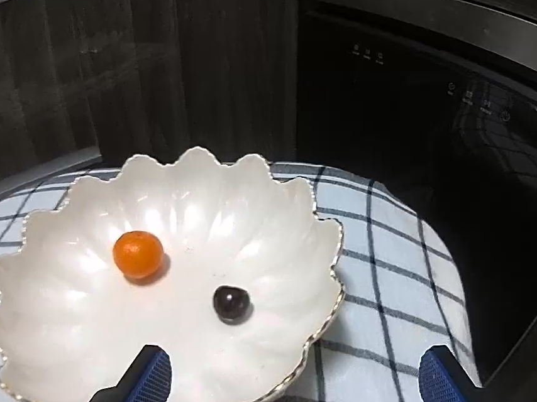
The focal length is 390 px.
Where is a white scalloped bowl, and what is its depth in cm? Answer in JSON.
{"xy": [63, 311], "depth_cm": 29.1}
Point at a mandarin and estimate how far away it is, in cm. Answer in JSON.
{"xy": [137, 255], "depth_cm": 30.8}
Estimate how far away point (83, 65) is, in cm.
53.0
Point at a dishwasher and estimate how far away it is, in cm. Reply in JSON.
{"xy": [477, 162], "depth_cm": 44.1}
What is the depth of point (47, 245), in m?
0.306
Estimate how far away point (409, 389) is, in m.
0.253
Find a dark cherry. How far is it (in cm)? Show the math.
Position in the image: (232, 304)
Edge pixels: (212, 305), (251, 305)
Span in pixels = 251 - 212 = 39 px
Actual span ~ 3.0 cm
Depth = focal length * actual span / span in pixels = 390 * 3.0 / 39 = 30.0 cm
